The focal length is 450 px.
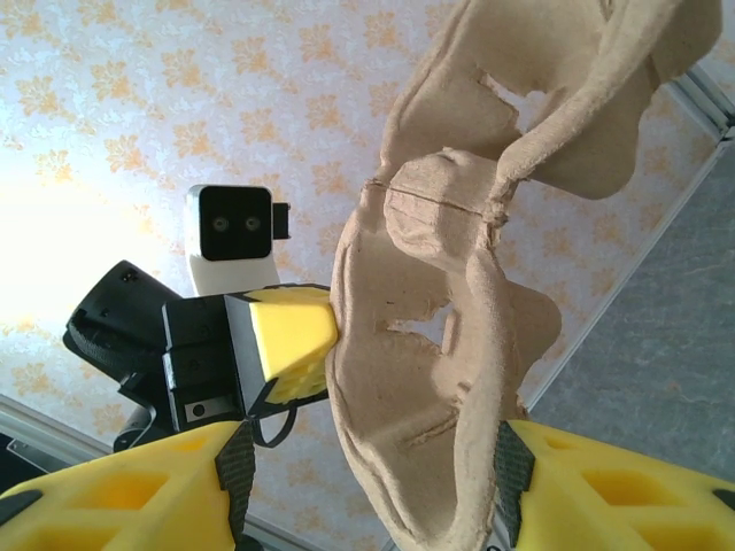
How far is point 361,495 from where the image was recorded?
2.578 ft

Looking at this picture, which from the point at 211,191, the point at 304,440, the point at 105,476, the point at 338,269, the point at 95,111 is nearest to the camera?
the point at 105,476

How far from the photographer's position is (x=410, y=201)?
0.431 feet

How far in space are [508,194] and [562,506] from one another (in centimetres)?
6.5

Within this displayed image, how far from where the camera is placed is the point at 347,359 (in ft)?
0.599

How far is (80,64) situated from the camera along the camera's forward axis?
1.955 ft

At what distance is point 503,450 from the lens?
90mm

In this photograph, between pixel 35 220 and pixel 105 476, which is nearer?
pixel 105 476

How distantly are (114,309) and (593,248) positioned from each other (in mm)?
738

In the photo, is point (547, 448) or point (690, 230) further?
point (690, 230)

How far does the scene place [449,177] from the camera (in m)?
0.120

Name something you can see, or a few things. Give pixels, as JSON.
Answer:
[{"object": "carrier", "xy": [436, 346]}]

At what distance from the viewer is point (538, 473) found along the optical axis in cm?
7.2

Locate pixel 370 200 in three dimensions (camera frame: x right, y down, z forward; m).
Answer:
(-0.001, -0.026, 0.161)

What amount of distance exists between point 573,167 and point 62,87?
70.8 cm

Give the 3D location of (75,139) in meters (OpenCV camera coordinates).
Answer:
(-0.408, -0.182, 0.610)

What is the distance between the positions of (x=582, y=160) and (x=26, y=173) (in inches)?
28.73

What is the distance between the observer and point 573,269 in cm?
77.3
